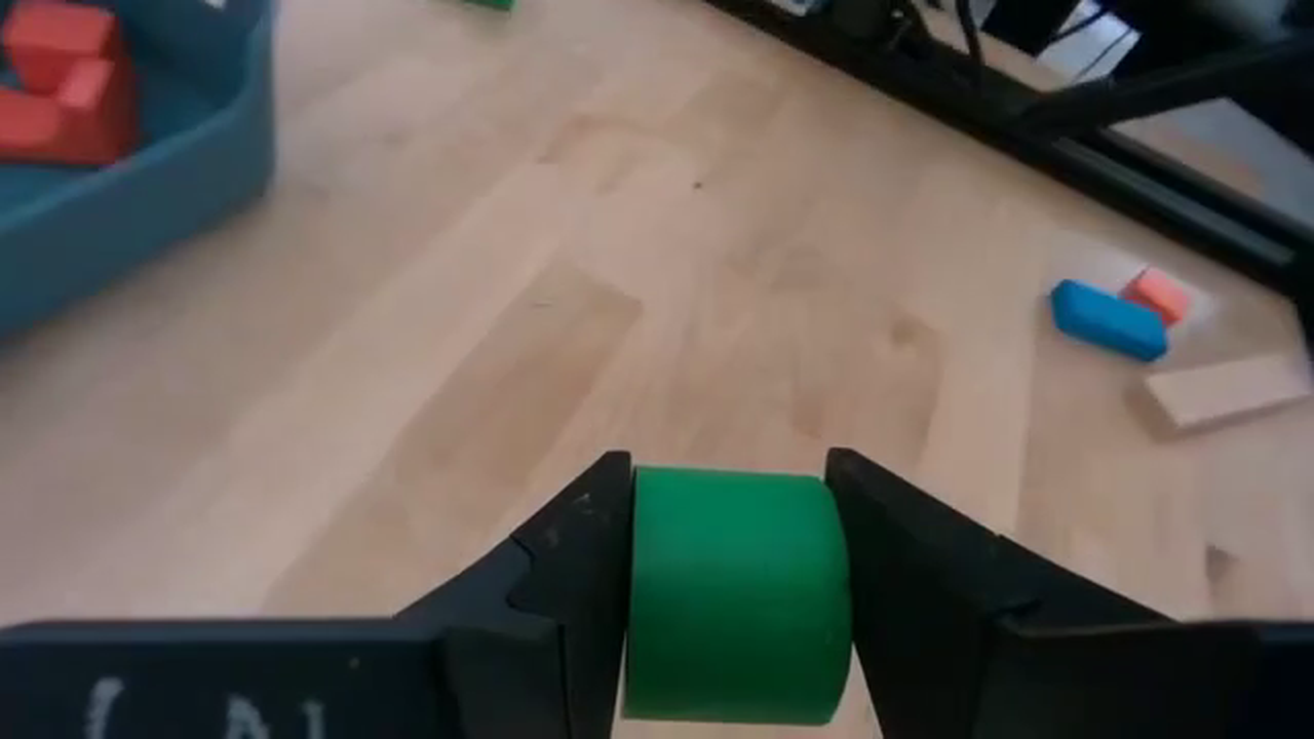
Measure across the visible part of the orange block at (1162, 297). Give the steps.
Real span ≈ 3.4 cm
Edges: (1135, 278), (1185, 313)
Apparent span = sqrt((1185 - 1135)^2 + (313 - 278)^2) = 61 px
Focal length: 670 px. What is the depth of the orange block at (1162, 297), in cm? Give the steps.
Distance = focal length * real span / apparent span = 670 * 3.4 / 61 = 37.3 cm
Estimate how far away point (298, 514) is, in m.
0.211
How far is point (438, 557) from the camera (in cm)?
21.5
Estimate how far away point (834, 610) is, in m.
0.083
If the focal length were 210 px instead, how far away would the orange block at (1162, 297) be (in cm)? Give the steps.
Distance = focal length * real span / apparent span = 210 * 3.4 / 61 = 11.7 cm
